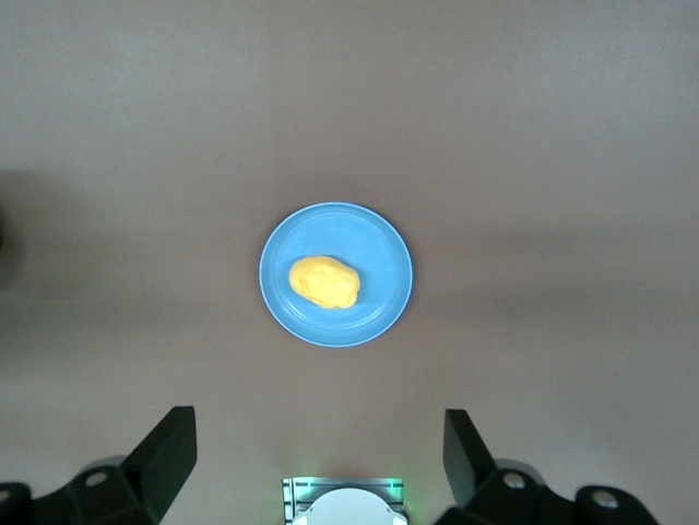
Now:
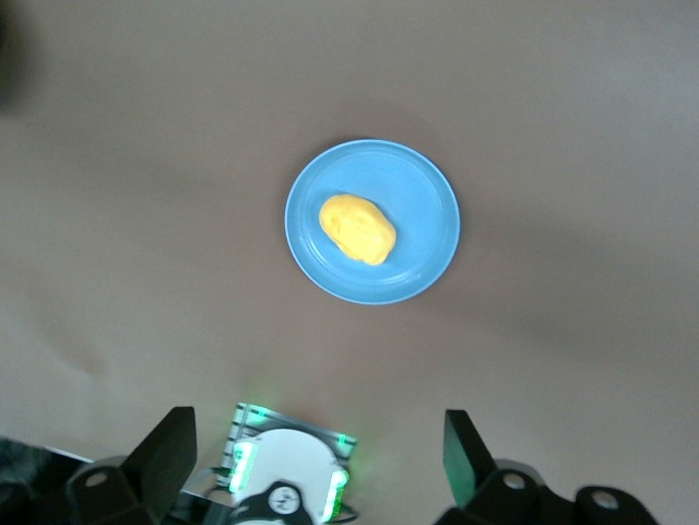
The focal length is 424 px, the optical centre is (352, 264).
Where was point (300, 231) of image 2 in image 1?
[280, 300]
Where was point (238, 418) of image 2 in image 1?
[288, 496]
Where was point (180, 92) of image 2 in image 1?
[149, 223]
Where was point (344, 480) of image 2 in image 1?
[404, 523]
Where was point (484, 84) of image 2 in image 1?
[381, 133]
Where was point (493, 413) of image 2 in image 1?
[513, 407]
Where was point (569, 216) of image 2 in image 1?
[495, 208]
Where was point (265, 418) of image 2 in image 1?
[312, 487]
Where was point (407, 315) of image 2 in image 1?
[399, 342]
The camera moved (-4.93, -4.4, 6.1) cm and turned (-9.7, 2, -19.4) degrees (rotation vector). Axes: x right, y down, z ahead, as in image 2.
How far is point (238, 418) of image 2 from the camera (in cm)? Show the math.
Match in image 1: (288, 496)
Lens distortion: small
Corrected for the turn = (288, 496) rotated by (9.7, -2, 19.4) degrees = (220, 379)
Disparity in y = 379 - 418 = -39 px
Pixels from centre = 379 - 264 = 115 px
Depth = (focal length * move down - pixels from centre * move ahead) / disparity = (424 * (-4.4) - 115 * 6.1) / (-39) = (-1865.6 - 701.5) / (-39) = -2567.1 / (-39) = 65.8 cm
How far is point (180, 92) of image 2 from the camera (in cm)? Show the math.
Match in image 1: (149, 223)
Lens distortion: small
Corrected for the turn = (149, 223) rotated by (9.7, -2, 19.4) degrees = (160, 76)
Disparity in x = 160 - 180 = -20 px
Pixels from centre = 160 - 352 = -192 px
Depth = (focal length * move right - pixels from centre * move ahead) / disparity = (424 * (-4.93) - (-192) * 6.1) / (-20) = (-2090.32 - (-1171.2)) / (-20) = -919.12 / (-20) = 46.0 cm
